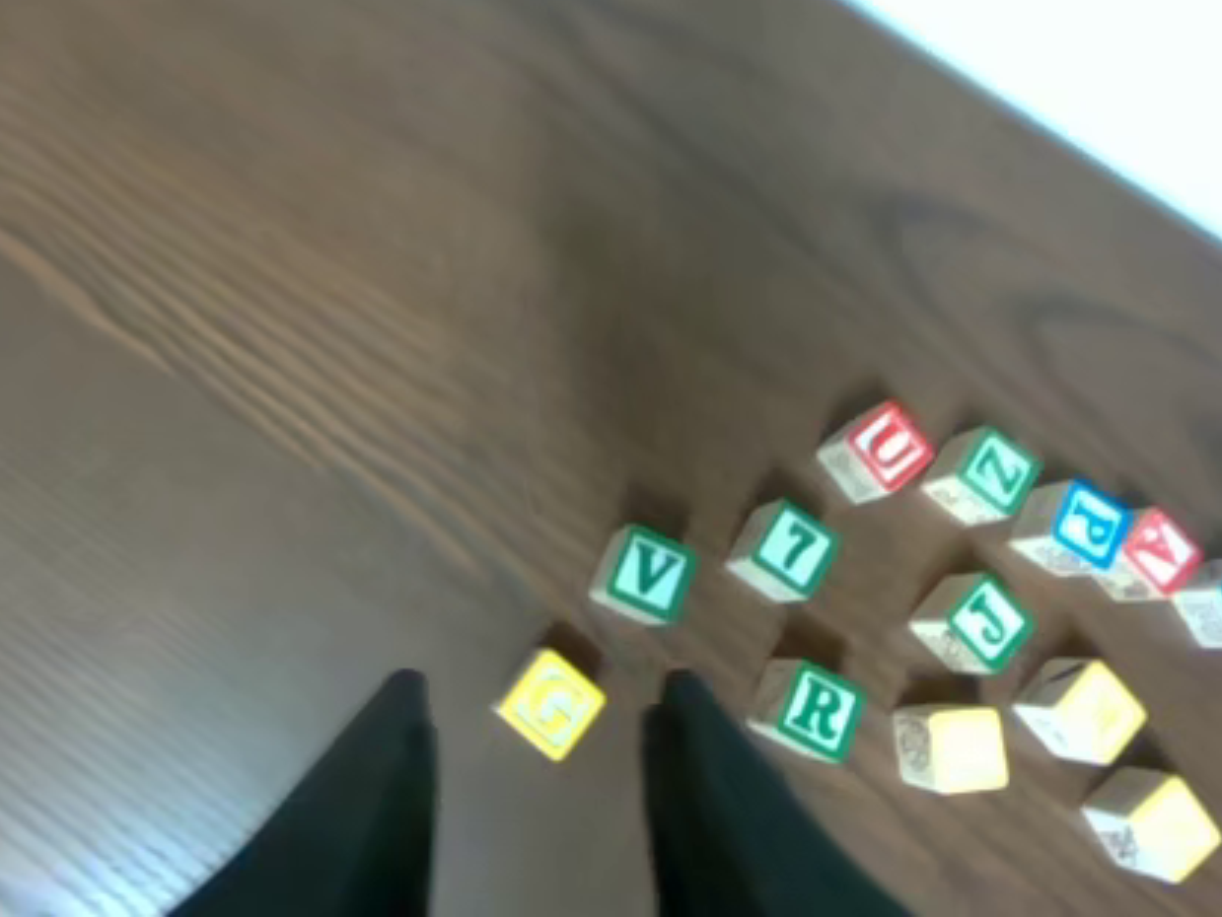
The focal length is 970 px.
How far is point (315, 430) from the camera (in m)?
0.40
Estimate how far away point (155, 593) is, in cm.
37.5
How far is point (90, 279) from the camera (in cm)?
40.3
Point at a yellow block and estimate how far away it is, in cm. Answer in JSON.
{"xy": [554, 705], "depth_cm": 35.7}
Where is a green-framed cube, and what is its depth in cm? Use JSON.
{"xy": [782, 551], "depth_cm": 38.5}
